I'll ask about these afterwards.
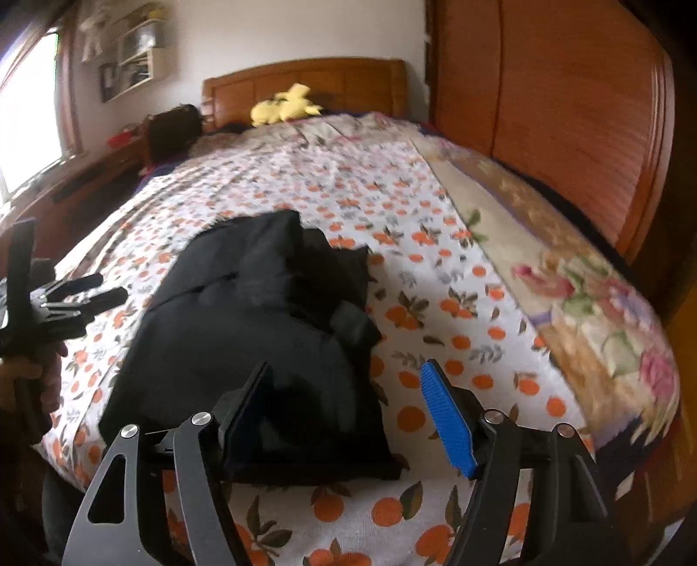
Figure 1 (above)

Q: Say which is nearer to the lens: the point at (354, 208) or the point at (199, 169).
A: It looks like the point at (354, 208) is nearer.
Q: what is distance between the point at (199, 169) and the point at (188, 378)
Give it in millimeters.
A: That's roughly 1137 millimetres.
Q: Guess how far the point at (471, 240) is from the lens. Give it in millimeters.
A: Maybe 396 millimetres.
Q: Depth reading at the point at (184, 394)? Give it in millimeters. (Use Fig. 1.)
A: 142 millimetres, roughly.
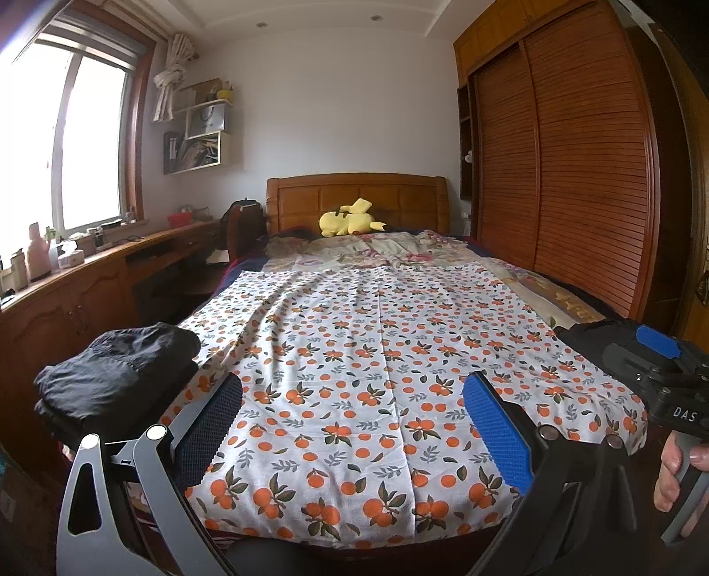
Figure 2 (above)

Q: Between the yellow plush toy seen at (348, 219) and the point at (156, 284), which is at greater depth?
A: The yellow plush toy seen at (348, 219), I'd say.
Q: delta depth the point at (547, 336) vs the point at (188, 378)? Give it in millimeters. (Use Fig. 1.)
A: By about 77 millimetres.
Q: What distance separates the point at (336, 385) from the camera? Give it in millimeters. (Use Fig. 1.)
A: 142 millimetres or so.
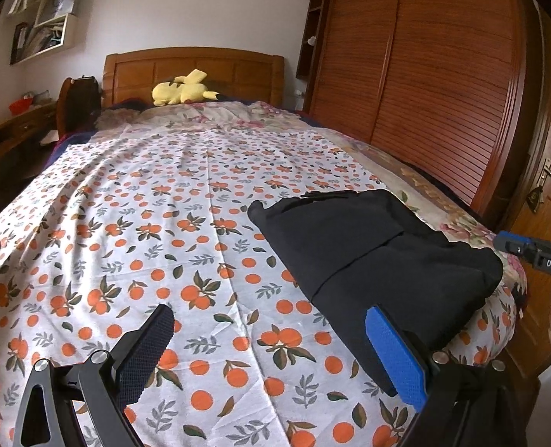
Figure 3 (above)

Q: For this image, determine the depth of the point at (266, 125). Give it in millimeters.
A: The depth is 1315 millimetres.
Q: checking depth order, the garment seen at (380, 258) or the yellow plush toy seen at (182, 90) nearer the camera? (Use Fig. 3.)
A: That's the garment.
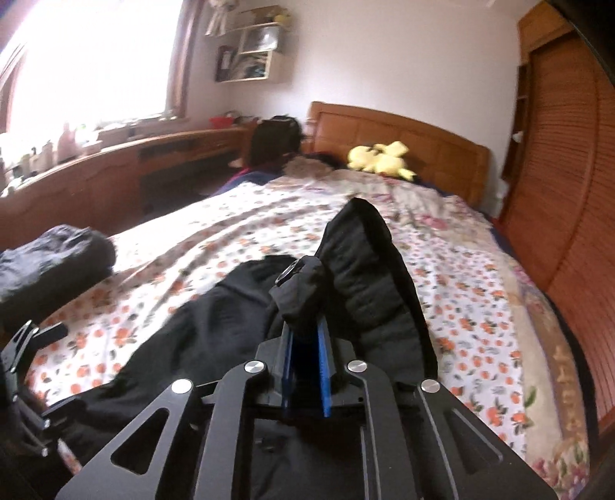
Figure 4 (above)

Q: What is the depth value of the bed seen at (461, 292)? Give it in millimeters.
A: About 579 millimetres from the camera.
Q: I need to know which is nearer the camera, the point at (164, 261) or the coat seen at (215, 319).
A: I'd say the coat seen at (215, 319).
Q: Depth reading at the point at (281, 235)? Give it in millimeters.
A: 723 millimetres, roughly.
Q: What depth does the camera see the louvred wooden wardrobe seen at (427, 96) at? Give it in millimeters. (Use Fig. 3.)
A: 806 millimetres, roughly.
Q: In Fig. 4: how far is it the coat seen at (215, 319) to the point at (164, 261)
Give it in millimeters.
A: The distance is about 258 millimetres.
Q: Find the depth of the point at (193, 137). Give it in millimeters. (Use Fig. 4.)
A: Roughly 1299 millimetres from the viewpoint.
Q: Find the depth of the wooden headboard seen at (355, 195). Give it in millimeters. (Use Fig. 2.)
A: The wooden headboard seen at (355, 195) sits about 2089 millimetres away.
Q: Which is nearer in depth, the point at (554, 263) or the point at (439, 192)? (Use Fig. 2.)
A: It's the point at (554, 263).
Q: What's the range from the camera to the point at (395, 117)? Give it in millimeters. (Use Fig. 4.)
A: Maybe 1478 millimetres.
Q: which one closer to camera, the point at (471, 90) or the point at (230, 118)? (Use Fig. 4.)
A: the point at (471, 90)
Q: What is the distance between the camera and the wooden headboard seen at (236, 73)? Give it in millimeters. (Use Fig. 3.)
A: It's about 1672 millimetres away.
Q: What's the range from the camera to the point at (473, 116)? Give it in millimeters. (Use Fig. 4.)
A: Maybe 1247 millimetres.
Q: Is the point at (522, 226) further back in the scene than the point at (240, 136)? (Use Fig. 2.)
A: Nope.
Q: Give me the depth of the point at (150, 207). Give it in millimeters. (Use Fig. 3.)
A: It's 445 millimetres away.
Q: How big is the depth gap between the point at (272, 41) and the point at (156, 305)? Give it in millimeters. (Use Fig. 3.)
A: 1421 millimetres more distance.
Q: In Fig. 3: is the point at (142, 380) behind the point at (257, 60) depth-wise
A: Nope.
